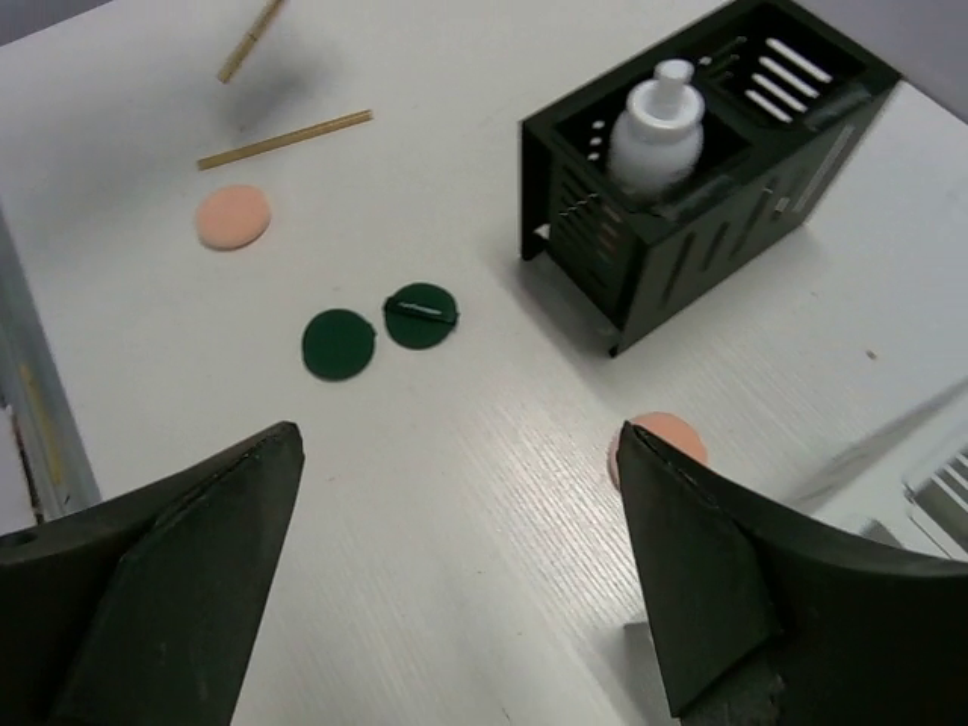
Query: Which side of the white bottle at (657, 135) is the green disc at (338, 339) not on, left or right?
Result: right
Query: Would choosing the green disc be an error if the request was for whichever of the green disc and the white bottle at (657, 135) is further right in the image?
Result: yes
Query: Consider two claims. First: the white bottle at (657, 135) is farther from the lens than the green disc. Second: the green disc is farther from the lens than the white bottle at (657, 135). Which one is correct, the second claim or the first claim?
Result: the second claim
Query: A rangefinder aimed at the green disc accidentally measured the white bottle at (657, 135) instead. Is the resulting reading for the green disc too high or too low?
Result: too low
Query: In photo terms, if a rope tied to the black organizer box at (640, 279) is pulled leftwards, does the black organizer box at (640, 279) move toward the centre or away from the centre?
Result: toward the centre
